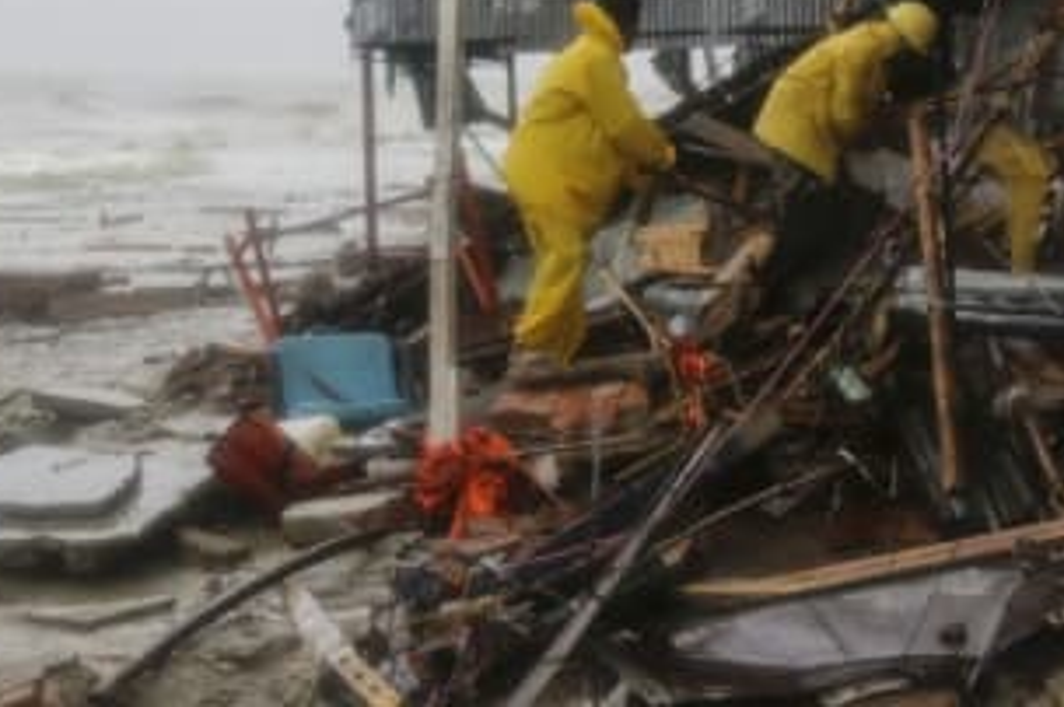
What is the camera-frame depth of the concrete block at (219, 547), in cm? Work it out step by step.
Edges: (177, 539), (250, 555)
Real size parallel to the image plane: about 32.2 cm
Size in pixels = sqrt((250 - 177)^2 + (555 - 539)^2) = 75 px
Focal length: about 1840 px
Distance = focal length * real size / size in pixels = 1840 * 32.2 / 75 = 790.0 cm
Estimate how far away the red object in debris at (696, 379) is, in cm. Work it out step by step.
Edges: (683, 340), (702, 426)
Real size parallel to the image plane: about 36.6 cm
Size in pixels = sqrt((702 - 683)^2 + (426 - 340)^2) = 88 px
Distance = focal length * real size / size in pixels = 1840 * 36.6 / 88 = 765.3 cm
